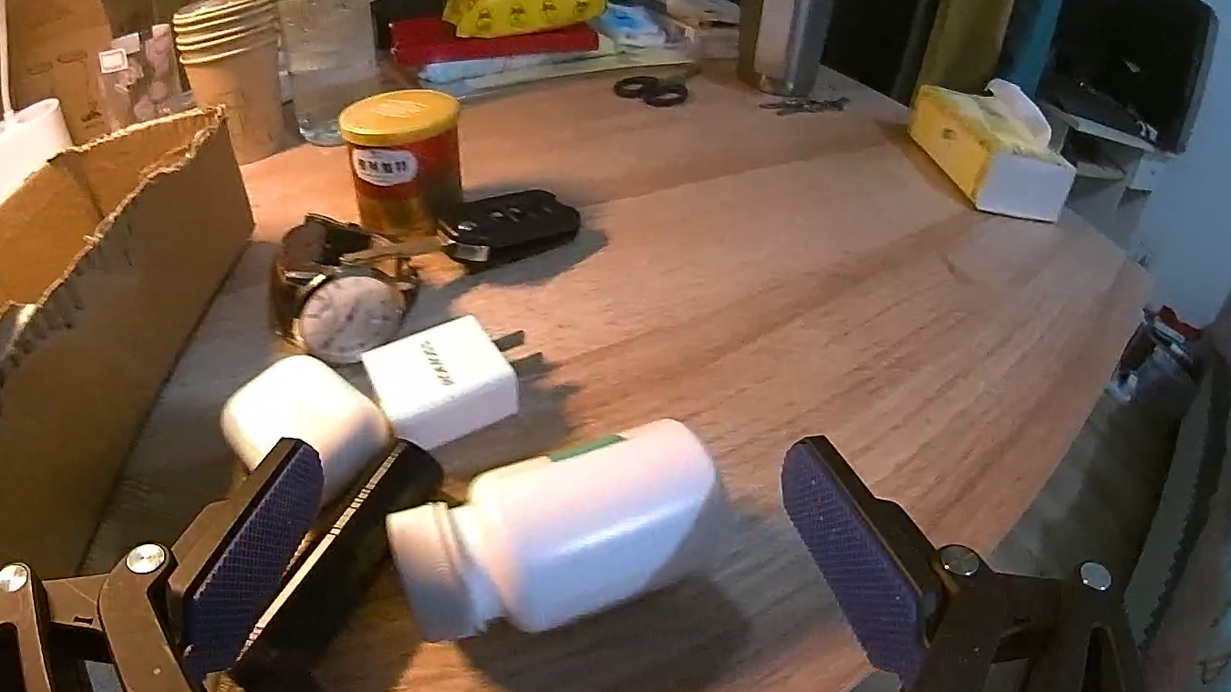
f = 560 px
If this image were rotated a full 360 degrees, on which side of the wristwatch at (346,296) would the steel tumbler at (789,5) be, right or left?

right

Moving the white pill bottle at (570,533) and the steel tumbler at (789,5) only sideways so that one eclipses the other as seen from the camera, which gets eclipsed, the steel tumbler at (789,5) or the white pill bottle at (570,533)?

the steel tumbler

If two balls were rolled at equal speed straight from the camera, one to the gold lid at (399,117) and one to the steel tumbler at (789,5), which object would be hit later, the steel tumbler at (789,5) or the gold lid at (399,117)?

the steel tumbler

Explaining to a person looking back at the camera: is the steel tumbler at (789,5) on their right or left relative to the white pill bottle at (570,533)?

left

If someone meant to list the wristwatch at (346,296) and the white pill bottle at (570,533) from right to left but mistakenly went left to right, which would they name first, the wristwatch at (346,296) or the white pill bottle at (570,533)?

the wristwatch

